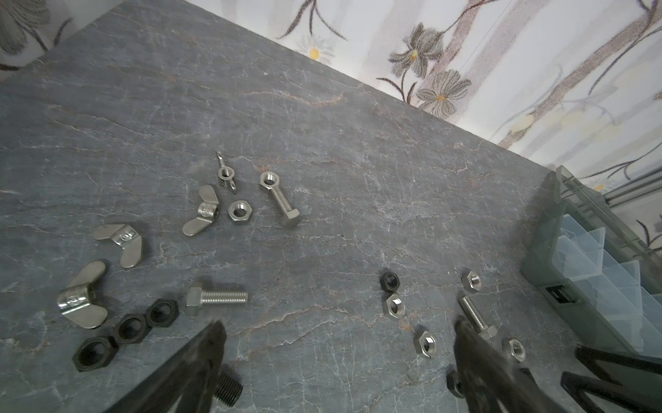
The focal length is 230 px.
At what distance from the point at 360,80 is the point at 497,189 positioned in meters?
0.35

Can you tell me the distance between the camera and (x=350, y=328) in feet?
0.83

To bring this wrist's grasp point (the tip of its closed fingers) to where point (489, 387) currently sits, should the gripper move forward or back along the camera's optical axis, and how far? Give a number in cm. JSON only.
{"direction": "back", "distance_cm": 2.1}

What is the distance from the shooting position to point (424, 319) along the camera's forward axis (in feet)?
0.94

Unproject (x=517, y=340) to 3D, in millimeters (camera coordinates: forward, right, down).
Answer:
(304, 236, 169)

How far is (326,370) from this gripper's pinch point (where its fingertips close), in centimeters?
16.9

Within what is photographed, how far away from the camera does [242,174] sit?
292mm

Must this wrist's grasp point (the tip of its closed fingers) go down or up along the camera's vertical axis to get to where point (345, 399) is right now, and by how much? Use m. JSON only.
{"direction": "down", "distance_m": 0.126}

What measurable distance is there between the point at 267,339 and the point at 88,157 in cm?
25.8

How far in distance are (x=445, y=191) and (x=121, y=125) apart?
468 mm

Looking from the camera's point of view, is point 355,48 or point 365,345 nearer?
point 365,345

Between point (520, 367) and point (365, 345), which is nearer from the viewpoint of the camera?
point (365, 345)

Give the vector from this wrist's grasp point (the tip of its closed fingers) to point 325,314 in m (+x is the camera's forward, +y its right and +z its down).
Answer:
(0.156, -0.014, 0.062)

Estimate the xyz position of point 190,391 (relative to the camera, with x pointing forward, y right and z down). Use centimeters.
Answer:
(7.9, -5.1, 6.0)

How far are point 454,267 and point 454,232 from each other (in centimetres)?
5.8

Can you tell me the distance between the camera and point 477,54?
441 mm

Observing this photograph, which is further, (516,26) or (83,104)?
(516,26)

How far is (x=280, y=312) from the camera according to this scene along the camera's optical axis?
237 millimetres

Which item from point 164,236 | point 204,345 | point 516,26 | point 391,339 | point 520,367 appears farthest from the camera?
point 516,26

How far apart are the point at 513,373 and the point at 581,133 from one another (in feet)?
2.37

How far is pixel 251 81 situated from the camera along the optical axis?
371 millimetres

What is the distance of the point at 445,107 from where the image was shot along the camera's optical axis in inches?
20.70

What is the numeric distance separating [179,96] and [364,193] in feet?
0.94

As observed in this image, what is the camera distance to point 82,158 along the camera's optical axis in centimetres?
24.0

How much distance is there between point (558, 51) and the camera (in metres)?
0.42

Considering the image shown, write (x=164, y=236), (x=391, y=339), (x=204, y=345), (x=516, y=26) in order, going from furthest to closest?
(x=516, y=26) → (x=391, y=339) → (x=164, y=236) → (x=204, y=345)

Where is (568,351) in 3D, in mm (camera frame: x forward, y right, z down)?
(340, 338, 203)
